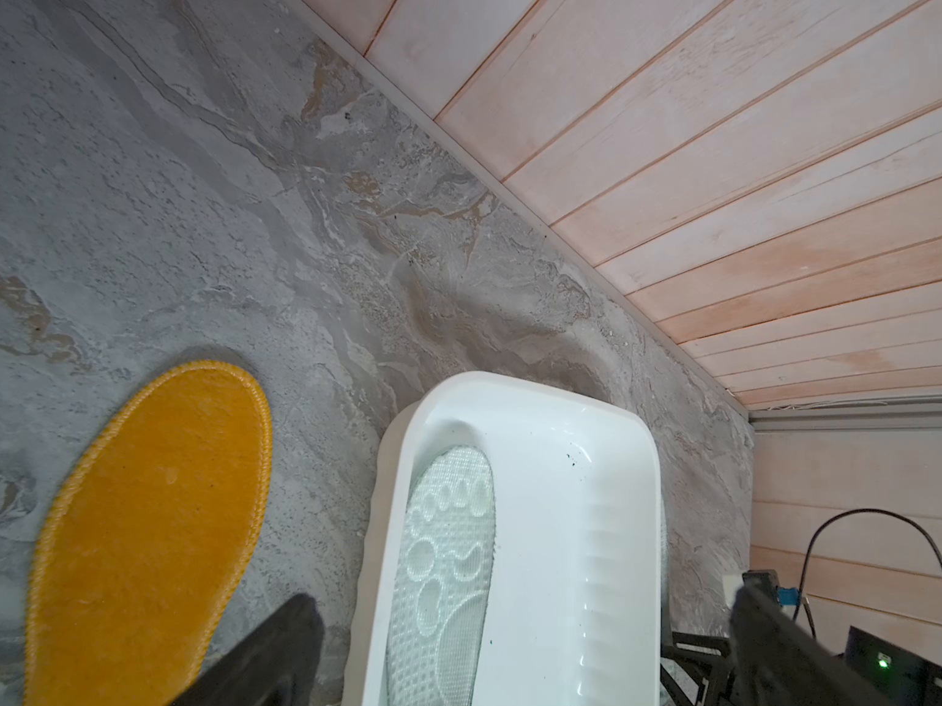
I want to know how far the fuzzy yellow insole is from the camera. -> 19.1 cm
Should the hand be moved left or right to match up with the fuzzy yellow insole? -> Left
